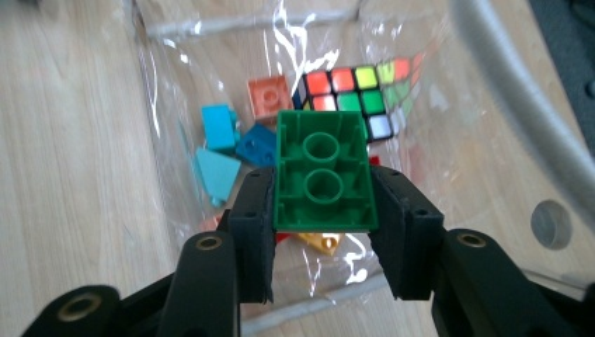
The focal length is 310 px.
point (295, 208) vs the colour cube at (358, 96) nearer: point (295, 208)
point (409, 212) vs point (37, 18) nearer: point (409, 212)
point (32, 72) vs point (536, 139) nearer: point (32, 72)
point (96, 249) vs point (411, 113) nearer: point (96, 249)
distance the colour cube at (358, 96) to point (411, 113): 10.0 centimetres
real distance point (536, 139) to point (32, 72): 45.8 centimetres
d(point (295, 208), point (409, 212)): 3.2 centimetres
